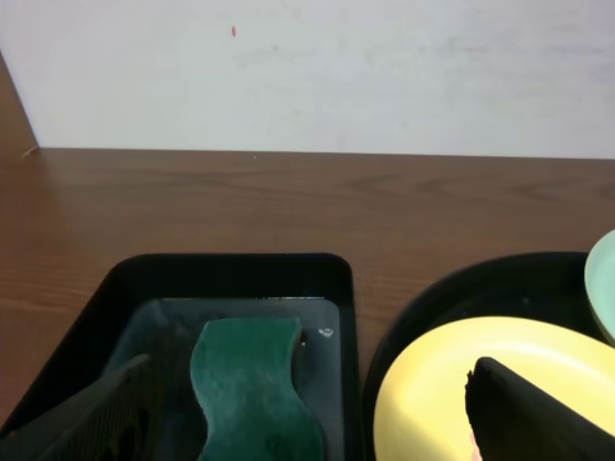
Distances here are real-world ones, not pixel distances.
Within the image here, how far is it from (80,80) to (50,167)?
13.4 centimetres

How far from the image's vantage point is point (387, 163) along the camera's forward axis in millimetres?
570

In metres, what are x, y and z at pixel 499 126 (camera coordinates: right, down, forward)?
(0.259, -0.141, 0.555)

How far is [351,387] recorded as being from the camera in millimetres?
266

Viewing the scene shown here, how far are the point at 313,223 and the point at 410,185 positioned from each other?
0.478ft

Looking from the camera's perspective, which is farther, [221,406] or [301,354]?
[301,354]

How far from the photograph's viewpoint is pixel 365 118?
571mm

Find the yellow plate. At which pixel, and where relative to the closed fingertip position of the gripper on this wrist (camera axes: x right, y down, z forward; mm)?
[440,377], offset (85, 60, 169)

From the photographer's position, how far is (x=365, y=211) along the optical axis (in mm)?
464

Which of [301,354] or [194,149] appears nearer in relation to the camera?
[301,354]

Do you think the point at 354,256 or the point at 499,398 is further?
the point at 354,256

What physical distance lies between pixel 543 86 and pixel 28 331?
618 mm

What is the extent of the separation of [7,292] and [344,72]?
0.445m

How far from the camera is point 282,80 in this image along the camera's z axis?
0.558 meters

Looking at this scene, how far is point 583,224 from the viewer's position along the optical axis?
42.2 cm

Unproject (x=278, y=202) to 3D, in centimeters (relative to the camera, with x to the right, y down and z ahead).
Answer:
(-3.3, -3.2, 48.9)

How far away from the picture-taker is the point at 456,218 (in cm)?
44.5

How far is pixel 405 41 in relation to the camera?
515mm
